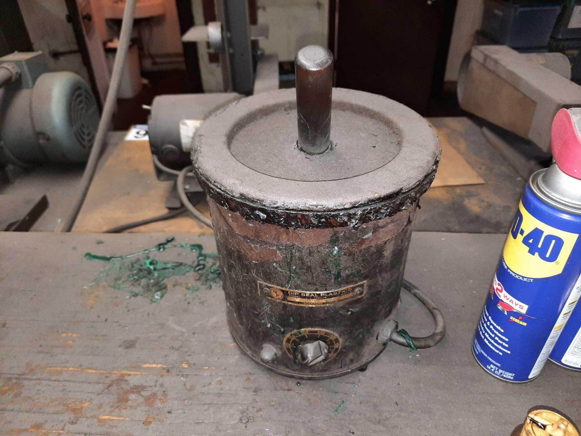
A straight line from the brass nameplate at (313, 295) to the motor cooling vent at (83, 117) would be 60.9 cm long.
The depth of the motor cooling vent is 81.2 cm.
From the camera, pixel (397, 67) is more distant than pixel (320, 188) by 81.2 cm.
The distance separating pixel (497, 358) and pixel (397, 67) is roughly 86.8 cm.
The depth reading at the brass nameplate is 35.9 cm.
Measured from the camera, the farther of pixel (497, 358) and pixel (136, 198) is pixel (136, 198).
